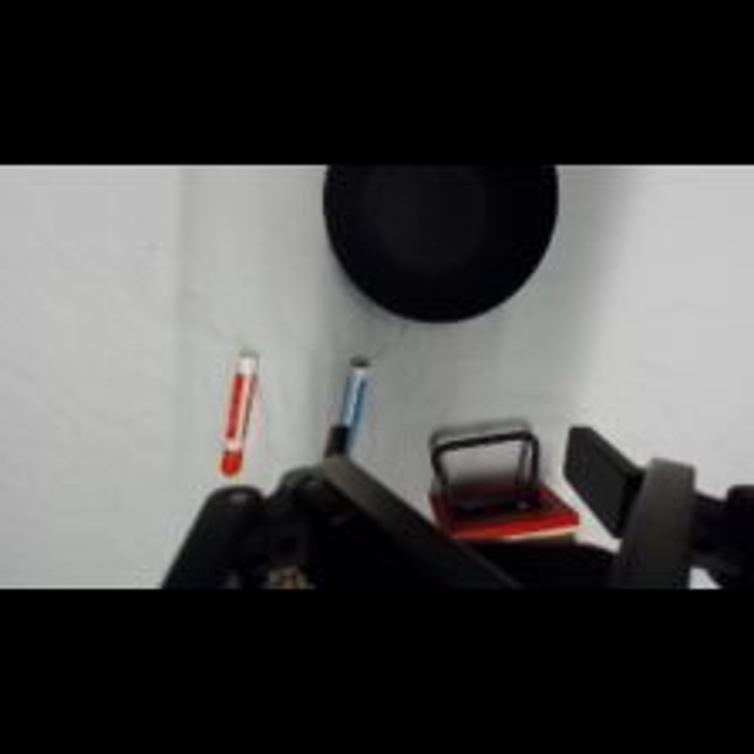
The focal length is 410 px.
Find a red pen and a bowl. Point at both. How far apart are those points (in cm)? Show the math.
Red pen: at (240, 412), depth ≈ 38.5 cm
Bowl: at (442, 237), depth ≈ 35.8 cm
Difference in the image plane ≈ 24.3 cm
Depth difference = 38.5 - 35.8 = 2.7 cm
Distance = sqrt(difference in the image plane^2 + depth difference^2) = sqrt(24.3^2 + 2.7^2) = 24.4 cm
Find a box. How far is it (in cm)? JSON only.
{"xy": [499, 499], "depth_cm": 38.7}
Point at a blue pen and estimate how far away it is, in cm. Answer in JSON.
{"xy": [355, 405], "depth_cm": 38.1}
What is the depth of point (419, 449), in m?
0.409
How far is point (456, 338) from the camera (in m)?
0.386
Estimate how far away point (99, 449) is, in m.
0.400
